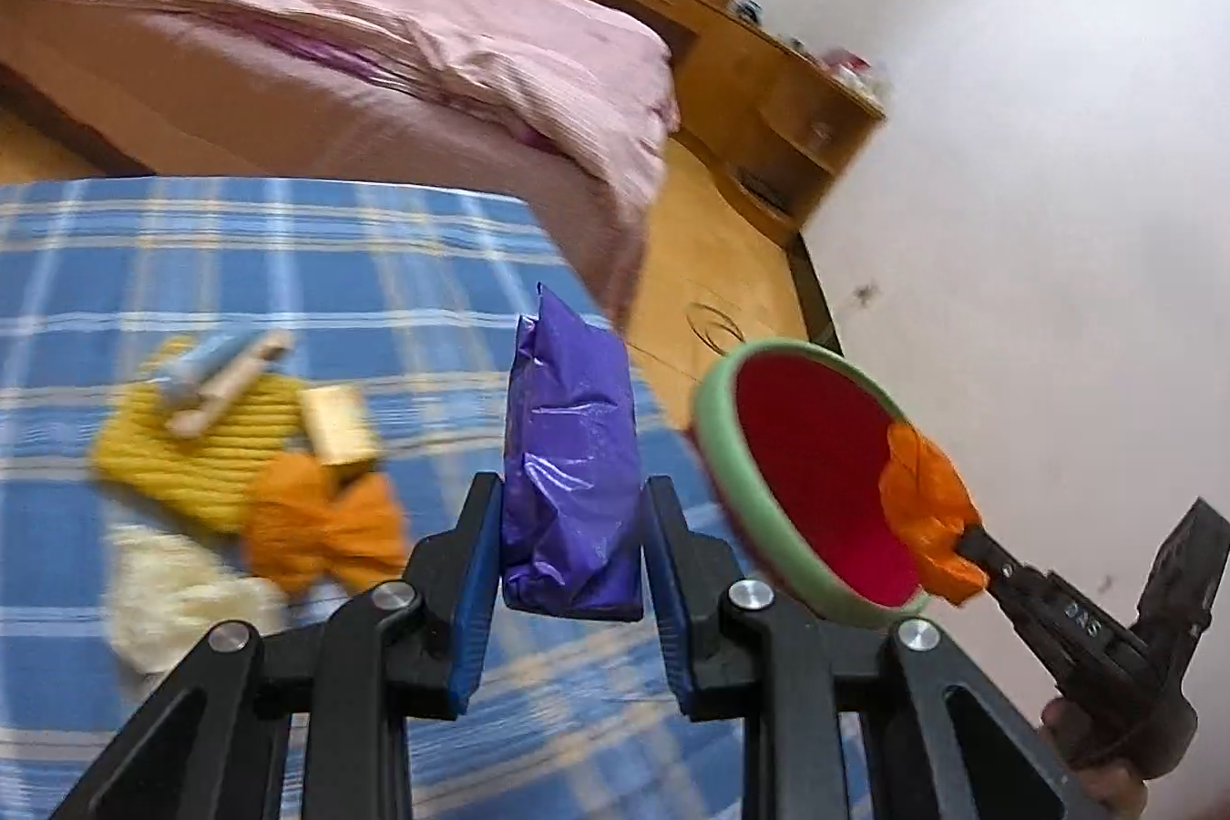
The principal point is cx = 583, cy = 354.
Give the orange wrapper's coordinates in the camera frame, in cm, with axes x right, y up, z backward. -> (-9.6, -6.8, -18.6)
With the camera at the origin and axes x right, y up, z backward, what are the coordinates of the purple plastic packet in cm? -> (-0.2, -2.6, -11.2)
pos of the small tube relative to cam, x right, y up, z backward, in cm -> (-14.8, -1.4, -20.3)
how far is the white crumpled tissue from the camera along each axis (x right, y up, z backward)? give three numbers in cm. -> (-12.0, -7.2, -11.8)
